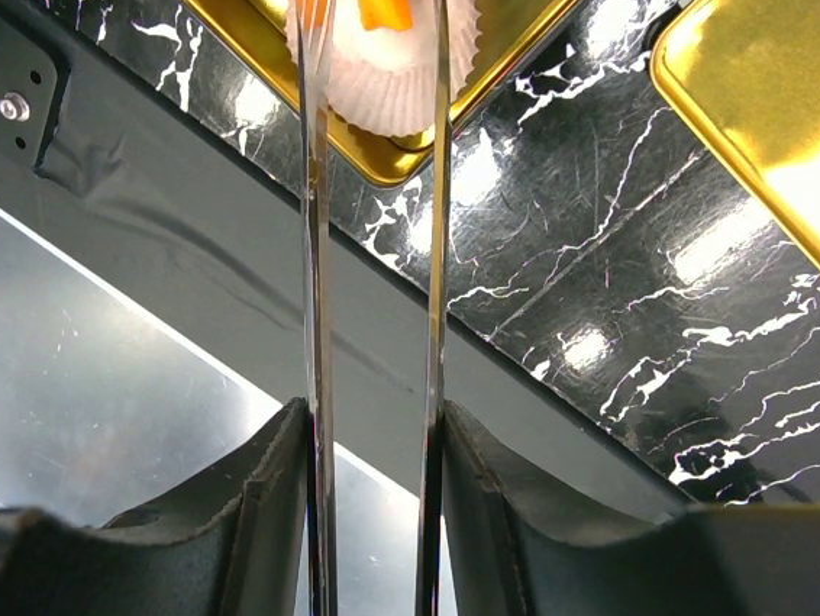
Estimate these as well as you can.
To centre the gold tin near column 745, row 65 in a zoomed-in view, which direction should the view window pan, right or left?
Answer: Right
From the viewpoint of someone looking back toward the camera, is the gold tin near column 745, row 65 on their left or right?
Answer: Left
